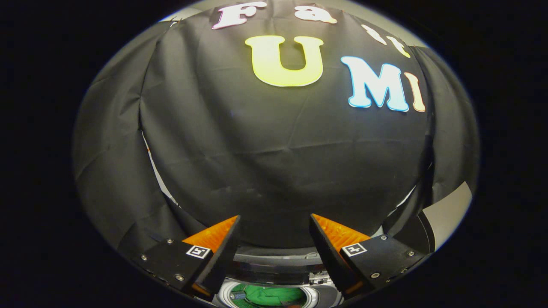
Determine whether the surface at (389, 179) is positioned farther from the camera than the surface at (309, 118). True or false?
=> true
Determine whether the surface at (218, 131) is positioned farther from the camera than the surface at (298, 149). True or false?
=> false
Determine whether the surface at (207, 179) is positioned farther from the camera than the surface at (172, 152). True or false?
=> true
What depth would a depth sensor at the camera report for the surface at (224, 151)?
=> The surface at (224, 151) lies at roughly 508 mm from the camera.
